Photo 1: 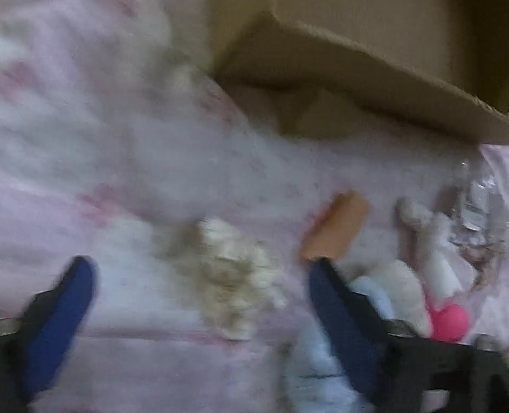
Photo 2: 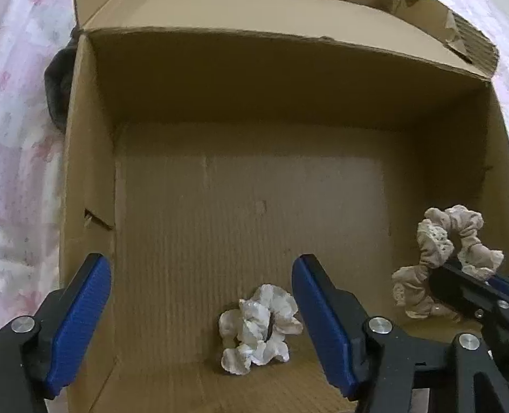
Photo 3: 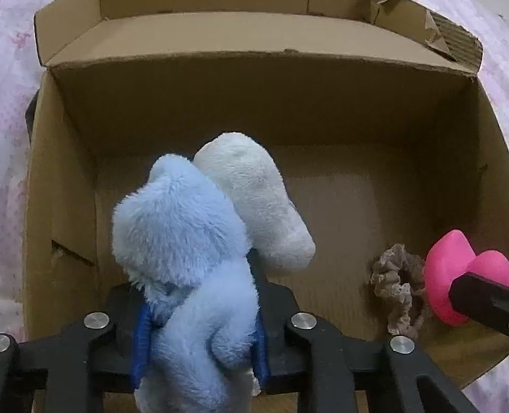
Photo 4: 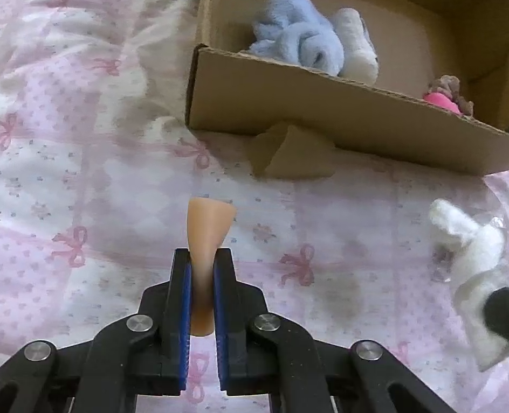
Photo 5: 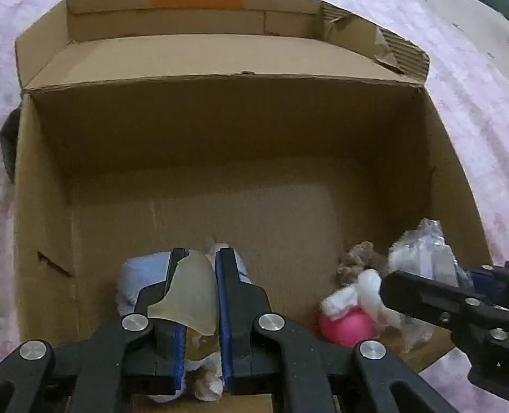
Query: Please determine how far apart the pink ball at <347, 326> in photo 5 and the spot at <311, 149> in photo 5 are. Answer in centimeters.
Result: Around 15.1 centimeters.
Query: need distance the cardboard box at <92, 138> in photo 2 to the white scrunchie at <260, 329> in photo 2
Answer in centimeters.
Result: Around 14.6 centimeters.
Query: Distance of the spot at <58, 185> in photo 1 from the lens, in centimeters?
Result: Around 15.0 centimeters.
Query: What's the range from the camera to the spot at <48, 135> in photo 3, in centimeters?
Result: Around 12.8 centimeters.
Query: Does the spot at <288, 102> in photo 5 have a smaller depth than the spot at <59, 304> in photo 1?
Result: No.
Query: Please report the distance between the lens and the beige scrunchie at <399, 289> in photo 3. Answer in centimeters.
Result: Around 21.6 centimeters.
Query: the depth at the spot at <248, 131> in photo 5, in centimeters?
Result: Around 23.3 centimeters.
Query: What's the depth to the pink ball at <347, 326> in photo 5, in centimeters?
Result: Around 21.1 centimeters.
